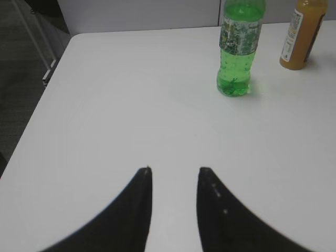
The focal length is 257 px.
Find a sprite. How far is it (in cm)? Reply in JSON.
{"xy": [236, 52], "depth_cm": 40.5}
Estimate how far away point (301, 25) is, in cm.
45.0
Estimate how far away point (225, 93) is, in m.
0.471
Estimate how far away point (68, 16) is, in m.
0.622
